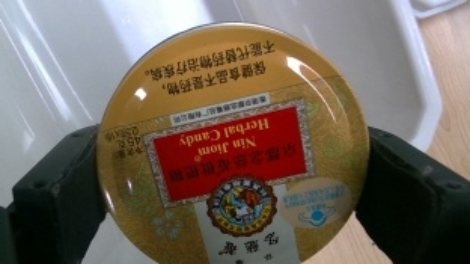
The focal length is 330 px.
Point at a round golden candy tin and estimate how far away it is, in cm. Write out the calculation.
Location: (234, 139)
Edges: (98, 152), (368, 152)
Apparent span = 368 - 98 = 270 px
Actual span ≈ 6.5 cm
Depth = focal length · actual span / apparent span = 330 · 6.5 / 270 = 7.9 cm
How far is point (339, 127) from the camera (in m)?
0.076
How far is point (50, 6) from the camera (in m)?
0.216
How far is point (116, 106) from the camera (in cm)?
7.5
